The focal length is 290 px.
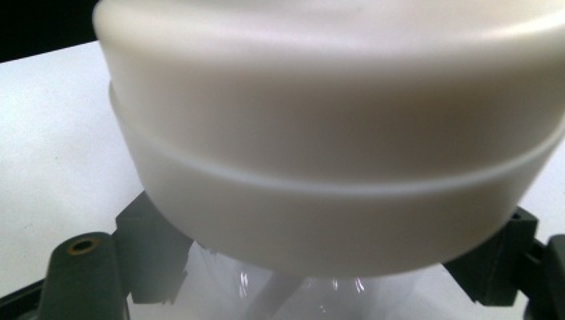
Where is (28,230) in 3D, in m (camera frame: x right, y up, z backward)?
(-0.132, -0.037, -0.150)

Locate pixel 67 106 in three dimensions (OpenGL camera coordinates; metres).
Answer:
(-0.183, 0.046, -0.245)

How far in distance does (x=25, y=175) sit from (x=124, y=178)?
6.2cm

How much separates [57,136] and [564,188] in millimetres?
342

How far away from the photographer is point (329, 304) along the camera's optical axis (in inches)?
4.64

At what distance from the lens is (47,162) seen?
190 mm

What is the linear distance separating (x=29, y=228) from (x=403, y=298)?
188 mm

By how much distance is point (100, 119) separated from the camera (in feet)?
0.757

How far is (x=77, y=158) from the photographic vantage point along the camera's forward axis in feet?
0.637

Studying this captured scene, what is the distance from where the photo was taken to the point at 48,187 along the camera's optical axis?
17.3cm

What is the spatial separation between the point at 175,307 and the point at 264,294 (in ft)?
0.125

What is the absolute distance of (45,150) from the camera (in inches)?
7.86

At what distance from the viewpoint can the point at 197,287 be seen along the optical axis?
0.129 m

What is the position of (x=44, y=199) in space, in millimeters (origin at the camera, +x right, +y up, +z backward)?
(-137, -23, -166)

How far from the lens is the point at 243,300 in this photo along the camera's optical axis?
12.5 centimetres

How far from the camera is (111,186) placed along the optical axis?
17.5 cm
